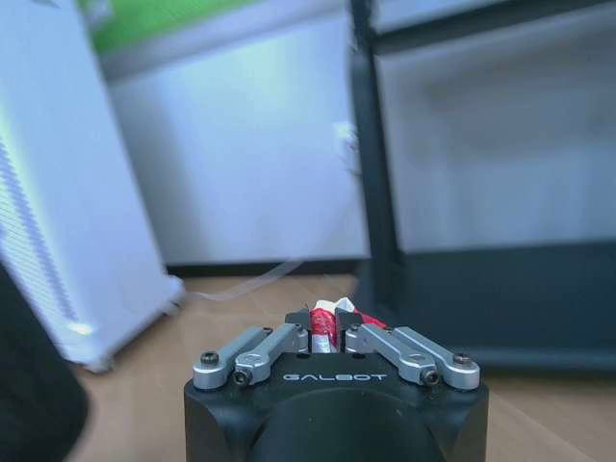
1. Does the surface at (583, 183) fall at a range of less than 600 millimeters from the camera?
no
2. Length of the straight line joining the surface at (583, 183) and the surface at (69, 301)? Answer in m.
~1.153 meters
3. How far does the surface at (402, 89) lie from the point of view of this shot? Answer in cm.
The depth is 89.7 centimeters.
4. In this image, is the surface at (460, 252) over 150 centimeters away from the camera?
no
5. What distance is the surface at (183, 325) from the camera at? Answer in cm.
That's 103.8 centimeters.
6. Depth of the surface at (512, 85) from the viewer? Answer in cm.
Looks like 81.9 centimeters.
